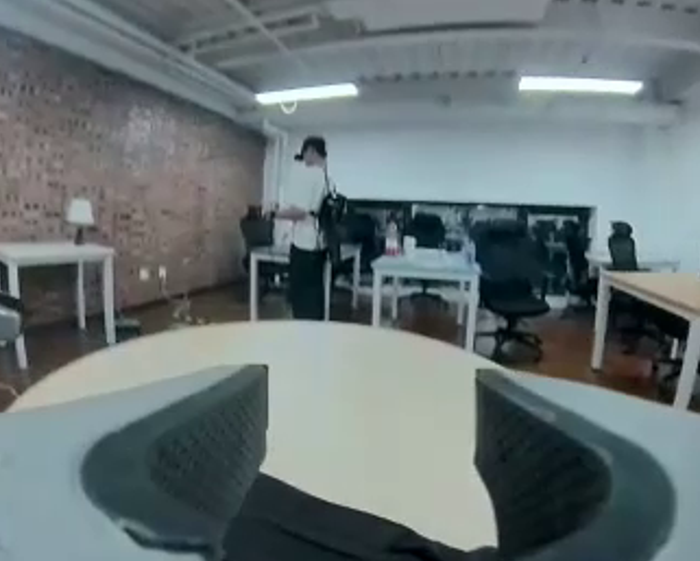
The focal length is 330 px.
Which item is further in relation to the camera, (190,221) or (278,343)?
(190,221)

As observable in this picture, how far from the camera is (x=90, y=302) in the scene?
2603 millimetres

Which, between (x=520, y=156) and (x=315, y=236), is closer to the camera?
(x=315, y=236)

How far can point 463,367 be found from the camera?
0.784 meters

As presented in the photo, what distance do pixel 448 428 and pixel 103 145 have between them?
332.3 cm

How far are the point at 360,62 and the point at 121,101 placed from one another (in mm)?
2645

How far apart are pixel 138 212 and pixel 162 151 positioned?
705mm

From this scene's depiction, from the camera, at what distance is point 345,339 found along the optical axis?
96.0 cm

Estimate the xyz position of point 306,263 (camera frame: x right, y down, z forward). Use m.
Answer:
(-0.311, -0.119, 2.336)

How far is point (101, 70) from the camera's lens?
2142 mm

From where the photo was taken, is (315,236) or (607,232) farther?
(607,232)

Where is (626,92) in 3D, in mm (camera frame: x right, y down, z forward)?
(3205, -1983, 2592)

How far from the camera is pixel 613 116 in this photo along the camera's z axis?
2.699 m

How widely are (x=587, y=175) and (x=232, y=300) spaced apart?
15.213ft

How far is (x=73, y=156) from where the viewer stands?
7.114 feet

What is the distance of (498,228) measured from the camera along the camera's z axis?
108.04 inches

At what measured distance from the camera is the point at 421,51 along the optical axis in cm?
290.0

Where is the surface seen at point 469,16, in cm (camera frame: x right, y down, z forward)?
(86.6, -186.3, 176.2)

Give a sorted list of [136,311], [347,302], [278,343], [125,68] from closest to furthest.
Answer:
[278,343] < [125,68] < [136,311] < [347,302]

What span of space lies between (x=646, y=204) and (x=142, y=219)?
19.272ft

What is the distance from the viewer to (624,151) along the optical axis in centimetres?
314.5

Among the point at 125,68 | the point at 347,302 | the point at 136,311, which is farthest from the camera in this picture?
the point at 347,302

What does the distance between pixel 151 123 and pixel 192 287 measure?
6.318ft
